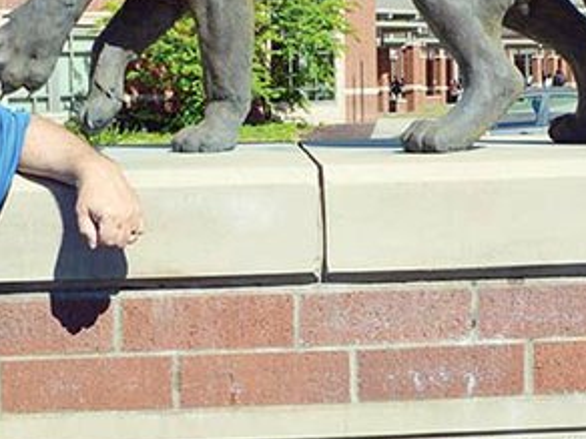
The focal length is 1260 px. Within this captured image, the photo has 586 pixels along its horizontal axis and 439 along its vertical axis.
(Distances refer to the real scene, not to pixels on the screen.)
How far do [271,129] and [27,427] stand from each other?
19.6 m

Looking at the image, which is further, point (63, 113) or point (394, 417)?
point (63, 113)

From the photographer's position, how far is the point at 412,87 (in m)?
41.6

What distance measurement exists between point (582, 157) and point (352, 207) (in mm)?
627

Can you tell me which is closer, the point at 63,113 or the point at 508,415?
the point at 508,415

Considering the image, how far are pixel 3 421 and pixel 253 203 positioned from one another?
73cm

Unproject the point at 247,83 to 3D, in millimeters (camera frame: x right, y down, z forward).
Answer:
(-121, -368, 3383)

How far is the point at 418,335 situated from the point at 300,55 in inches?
882

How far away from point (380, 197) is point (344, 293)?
0.24 m

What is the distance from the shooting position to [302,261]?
2.72 meters

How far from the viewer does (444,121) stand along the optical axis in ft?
10.7

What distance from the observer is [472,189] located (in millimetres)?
2707

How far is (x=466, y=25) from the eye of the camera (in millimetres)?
3206

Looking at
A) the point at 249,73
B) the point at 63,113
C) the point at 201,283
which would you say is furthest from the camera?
the point at 63,113

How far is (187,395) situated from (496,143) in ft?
4.38

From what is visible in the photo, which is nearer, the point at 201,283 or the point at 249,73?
the point at 201,283

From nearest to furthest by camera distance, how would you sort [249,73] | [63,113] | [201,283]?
[201,283]
[249,73]
[63,113]

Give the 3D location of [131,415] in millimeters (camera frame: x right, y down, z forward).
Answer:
(-353, 429, 2788)

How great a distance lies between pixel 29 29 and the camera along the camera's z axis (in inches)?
118

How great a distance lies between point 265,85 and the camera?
23882 millimetres

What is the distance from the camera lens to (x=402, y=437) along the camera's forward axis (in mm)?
2835

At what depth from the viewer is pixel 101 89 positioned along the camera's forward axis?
12.2ft

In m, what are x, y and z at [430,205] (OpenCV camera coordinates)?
(0.30, -0.03, 2.70)
